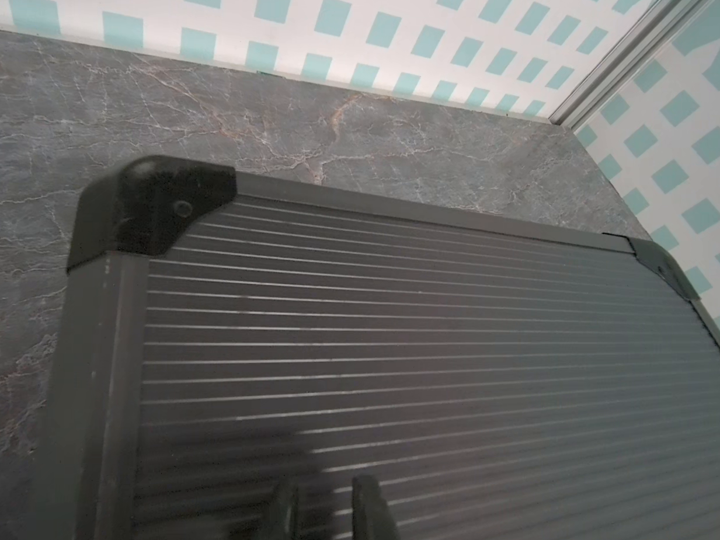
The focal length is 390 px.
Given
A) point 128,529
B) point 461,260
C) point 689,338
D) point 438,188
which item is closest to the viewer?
point 128,529

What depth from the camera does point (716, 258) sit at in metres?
0.529

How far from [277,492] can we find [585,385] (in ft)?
0.475

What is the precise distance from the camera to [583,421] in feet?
0.537

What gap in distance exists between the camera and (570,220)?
464 millimetres

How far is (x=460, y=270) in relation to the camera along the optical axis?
6.96 inches

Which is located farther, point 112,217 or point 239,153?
point 239,153

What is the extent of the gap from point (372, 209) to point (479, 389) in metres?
0.079

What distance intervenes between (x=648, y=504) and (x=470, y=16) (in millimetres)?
443

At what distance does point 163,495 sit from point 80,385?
0.032 m

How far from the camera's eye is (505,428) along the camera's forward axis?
143 millimetres

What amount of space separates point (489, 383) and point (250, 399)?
9.0cm

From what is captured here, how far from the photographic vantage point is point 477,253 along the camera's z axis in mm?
188

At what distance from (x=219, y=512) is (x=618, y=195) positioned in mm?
620

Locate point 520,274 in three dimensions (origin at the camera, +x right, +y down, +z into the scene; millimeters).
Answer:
(75, 2, 195)

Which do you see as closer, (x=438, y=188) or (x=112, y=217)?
(x=112, y=217)

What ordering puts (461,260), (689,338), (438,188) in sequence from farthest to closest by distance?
(438,188), (689,338), (461,260)

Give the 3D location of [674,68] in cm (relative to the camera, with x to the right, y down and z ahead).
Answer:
(40.0, -24.2, 55.3)

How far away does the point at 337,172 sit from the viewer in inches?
12.91

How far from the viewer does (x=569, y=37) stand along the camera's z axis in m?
0.524

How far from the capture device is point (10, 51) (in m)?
0.240

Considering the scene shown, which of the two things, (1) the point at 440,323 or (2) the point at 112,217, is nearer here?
(2) the point at 112,217

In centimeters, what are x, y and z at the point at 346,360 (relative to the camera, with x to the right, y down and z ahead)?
(-0.5, 2.8, 12.7)
